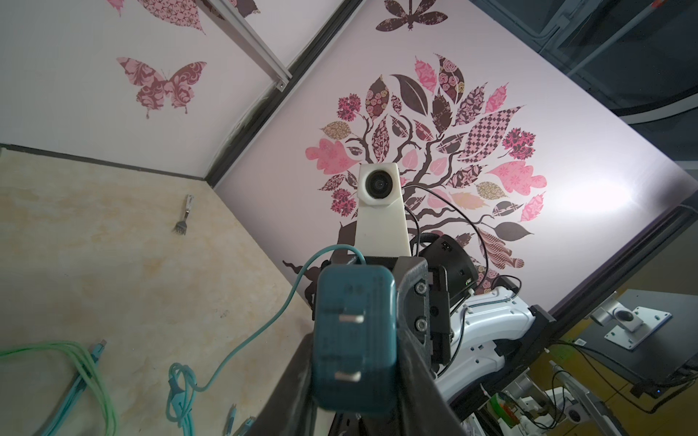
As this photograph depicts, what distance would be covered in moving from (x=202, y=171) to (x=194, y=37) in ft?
1.316

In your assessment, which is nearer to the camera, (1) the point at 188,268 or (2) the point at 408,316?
(2) the point at 408,316

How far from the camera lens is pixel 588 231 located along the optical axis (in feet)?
2.112

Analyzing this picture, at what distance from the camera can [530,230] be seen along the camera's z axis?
2.209ft

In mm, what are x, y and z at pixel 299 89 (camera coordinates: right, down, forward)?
(-181, -376, 830)

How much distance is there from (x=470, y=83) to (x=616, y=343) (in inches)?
28.52

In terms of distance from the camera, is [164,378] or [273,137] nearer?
[164,378]

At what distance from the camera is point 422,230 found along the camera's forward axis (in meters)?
0.735

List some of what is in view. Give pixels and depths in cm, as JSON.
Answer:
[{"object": "teal plug", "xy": [354, 298], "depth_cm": 8.2}]

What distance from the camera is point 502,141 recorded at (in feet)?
2.274

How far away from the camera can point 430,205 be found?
0.731 meters

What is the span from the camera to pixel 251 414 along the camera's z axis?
15.24 inches

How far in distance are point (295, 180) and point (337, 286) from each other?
0.773m

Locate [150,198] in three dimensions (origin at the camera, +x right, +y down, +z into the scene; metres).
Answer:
(-0.469, -0.018, 0.563)

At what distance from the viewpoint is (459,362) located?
1.320ft

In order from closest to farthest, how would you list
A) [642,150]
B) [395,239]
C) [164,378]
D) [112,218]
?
[395,239], [164,378], [112,218], [642,150]

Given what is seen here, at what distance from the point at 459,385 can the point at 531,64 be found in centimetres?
77.7

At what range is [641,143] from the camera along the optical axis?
622mm
